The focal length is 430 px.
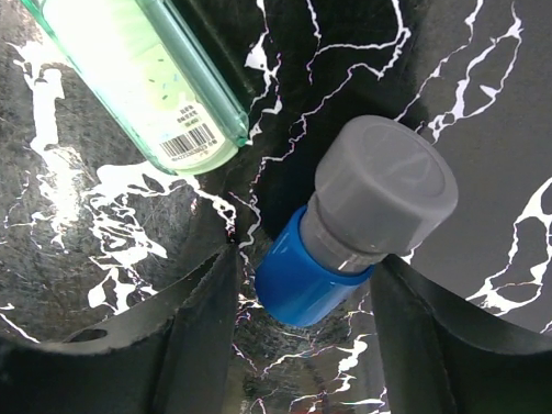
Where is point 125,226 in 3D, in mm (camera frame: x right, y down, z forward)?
(-50, 6, 147)

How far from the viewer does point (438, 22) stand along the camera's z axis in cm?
9.4

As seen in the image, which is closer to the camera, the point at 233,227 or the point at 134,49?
the point at 134,49

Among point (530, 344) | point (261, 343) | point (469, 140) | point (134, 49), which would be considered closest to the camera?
point (530, 344)

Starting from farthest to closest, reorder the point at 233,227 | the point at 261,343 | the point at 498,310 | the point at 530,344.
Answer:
the point at 261,343, the point at 498,310, the point at 233,227, the point at 530,344

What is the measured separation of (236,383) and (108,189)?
13.6cm

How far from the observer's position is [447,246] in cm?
14.5

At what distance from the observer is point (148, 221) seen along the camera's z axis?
5.70 inches

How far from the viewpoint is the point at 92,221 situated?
0.480 feet

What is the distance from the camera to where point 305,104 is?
0.364 feet

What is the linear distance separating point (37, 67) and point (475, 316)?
115mm

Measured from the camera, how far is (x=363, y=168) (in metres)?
0.097

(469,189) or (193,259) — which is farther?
(193,259)

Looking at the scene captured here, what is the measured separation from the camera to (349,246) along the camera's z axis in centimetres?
10.9

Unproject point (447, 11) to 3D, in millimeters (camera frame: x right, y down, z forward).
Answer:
(38, -44, 92)

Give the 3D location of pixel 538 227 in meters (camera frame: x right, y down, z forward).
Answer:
(0.087, 0.007, 0.137)

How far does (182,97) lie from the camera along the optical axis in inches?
3.84

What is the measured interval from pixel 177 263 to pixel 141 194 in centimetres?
3.3

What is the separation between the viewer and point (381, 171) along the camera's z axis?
9.8 centimetres

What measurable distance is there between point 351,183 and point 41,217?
106 millimetres

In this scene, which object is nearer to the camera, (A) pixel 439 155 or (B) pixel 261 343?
(A) pixel 439 155

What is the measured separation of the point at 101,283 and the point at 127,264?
0.018 m

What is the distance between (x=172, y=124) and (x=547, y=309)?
16.3 centimetres
